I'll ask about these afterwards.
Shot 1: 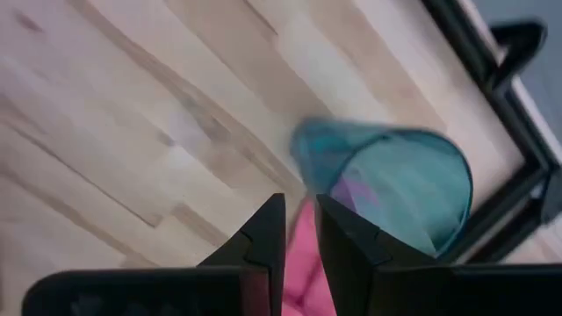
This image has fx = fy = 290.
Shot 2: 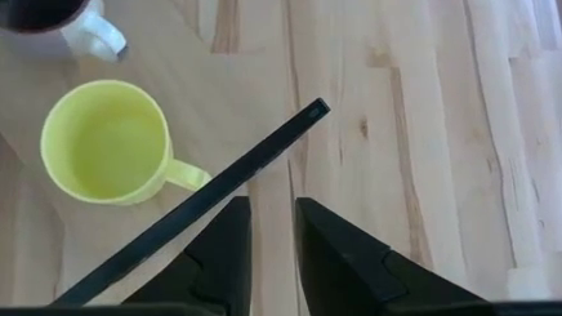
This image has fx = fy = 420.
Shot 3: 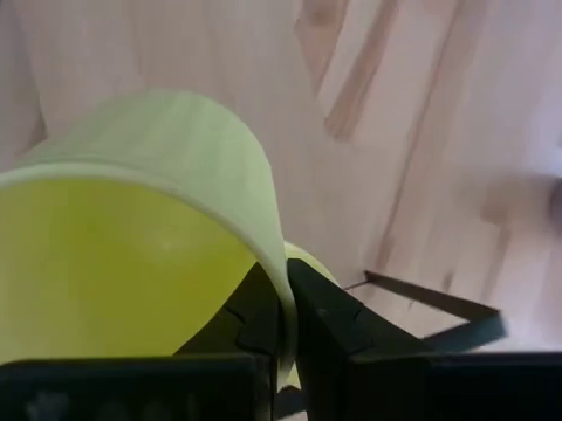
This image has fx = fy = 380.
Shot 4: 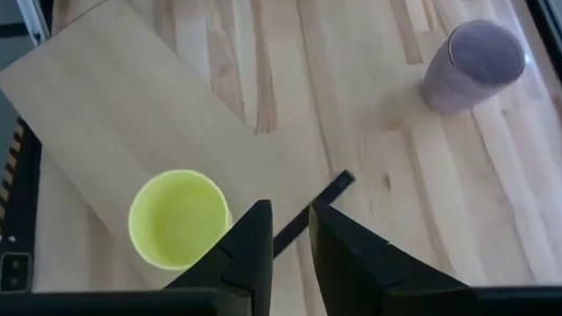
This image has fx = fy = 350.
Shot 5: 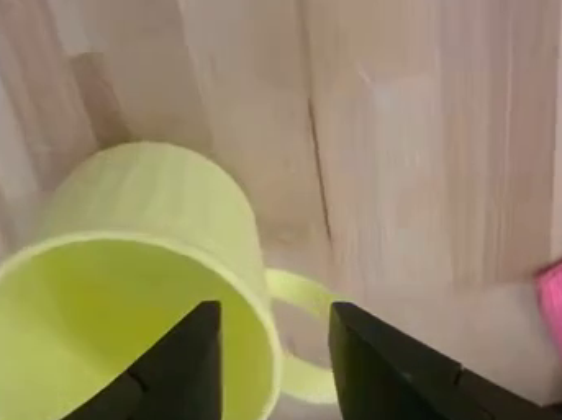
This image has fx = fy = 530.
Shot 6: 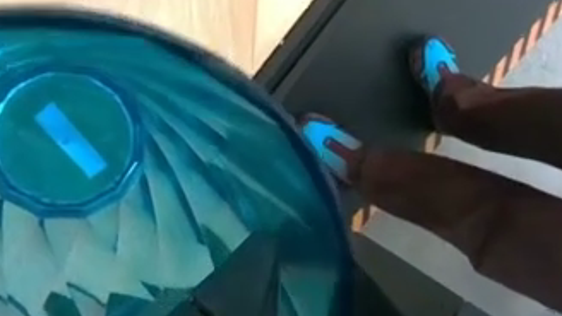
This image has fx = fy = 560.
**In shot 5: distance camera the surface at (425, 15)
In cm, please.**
Estimated at 19.7 cm.

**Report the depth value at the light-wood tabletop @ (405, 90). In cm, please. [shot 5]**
The camera is 20.8 cm from the light-wood tabletop @ (405, 90).

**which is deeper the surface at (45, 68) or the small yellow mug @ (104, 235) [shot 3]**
It's the surface at (45, 68).

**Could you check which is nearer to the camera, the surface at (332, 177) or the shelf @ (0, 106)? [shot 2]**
The shelf @ (0, 106).

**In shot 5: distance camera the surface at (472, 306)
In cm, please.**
25.2 cm from the camera.

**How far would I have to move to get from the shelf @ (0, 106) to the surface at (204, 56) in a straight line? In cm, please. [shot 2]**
My estimate is 19.1 cm.

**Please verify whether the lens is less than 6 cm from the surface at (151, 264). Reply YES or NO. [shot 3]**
NO

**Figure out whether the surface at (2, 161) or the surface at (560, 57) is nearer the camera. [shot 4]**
The closer one is the surface at (2, 161).

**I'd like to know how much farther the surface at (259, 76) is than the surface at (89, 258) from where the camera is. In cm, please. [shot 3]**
by 15.4 cm

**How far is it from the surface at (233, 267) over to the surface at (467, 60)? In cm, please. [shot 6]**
Around 150.7 cm.

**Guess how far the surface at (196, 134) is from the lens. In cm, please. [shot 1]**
28.5 cm from the camera.

